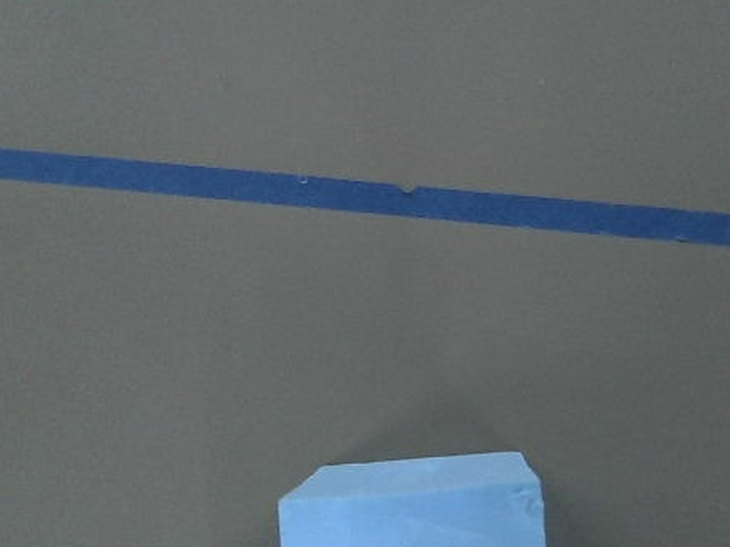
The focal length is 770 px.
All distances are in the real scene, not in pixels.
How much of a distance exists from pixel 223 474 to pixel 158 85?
0.126m

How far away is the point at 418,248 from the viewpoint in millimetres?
241

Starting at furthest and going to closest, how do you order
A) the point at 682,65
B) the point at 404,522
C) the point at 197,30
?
the point at 197,30
the point at 682,65
the point at 404,522

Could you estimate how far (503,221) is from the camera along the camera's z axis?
239 mm

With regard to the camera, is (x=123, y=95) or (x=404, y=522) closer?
(x=404, y=522)

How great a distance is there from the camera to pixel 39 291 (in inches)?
10.02

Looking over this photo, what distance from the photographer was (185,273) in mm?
249

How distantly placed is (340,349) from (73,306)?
3.41 inches

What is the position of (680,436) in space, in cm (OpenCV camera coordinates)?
(9.5, 4.9, 22.5)

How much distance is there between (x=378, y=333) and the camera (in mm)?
240

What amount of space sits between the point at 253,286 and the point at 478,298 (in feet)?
0.232

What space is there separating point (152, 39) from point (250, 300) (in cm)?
9.2

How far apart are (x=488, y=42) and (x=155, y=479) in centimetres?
17.3

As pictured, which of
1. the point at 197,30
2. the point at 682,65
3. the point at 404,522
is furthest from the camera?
the point at 197,30

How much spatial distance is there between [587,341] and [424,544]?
9.3 cm

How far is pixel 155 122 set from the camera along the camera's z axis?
0.841ft

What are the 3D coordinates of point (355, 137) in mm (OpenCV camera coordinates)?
(-3, -43, 248)

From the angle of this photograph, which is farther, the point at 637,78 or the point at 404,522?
the point at 637,78

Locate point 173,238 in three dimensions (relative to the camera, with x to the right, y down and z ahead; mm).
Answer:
(-61, -11, 251)

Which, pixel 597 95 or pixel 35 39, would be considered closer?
pixel 597 95

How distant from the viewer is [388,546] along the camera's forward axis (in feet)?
0.556

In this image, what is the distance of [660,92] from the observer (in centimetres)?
23.8

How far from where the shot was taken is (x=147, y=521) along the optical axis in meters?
0.242
